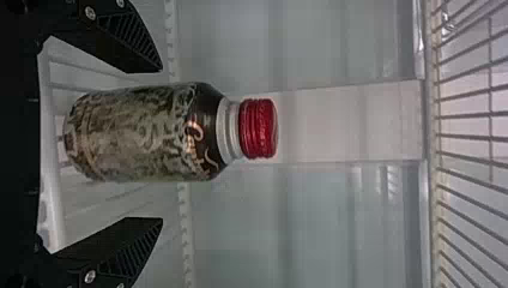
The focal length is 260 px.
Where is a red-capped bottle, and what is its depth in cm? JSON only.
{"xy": [150, 133], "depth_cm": 14.7}
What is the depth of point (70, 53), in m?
0.180
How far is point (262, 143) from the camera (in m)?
0.147
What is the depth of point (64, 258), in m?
0.107
